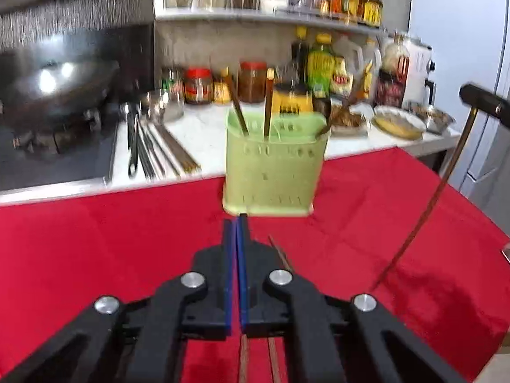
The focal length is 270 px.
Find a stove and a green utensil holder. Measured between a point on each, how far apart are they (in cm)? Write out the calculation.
Stove: at (85, 153), depth ~ 51.2 cm
Green utensil holder: at (272, 177), depth ~ 36.6 cm
Offset in the image plane ~ 36.7 cm
Depth offset = 51.2 - 36.6 = 14.6 cm
Total distance = sqrt(offset in the image plane**2 + depth offset**2) = sqrt(36.7**2 + 14.6**2) = 39.5 cm
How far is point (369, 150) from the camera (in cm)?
58.7
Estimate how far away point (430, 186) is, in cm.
46.1
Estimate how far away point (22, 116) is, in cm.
38.3
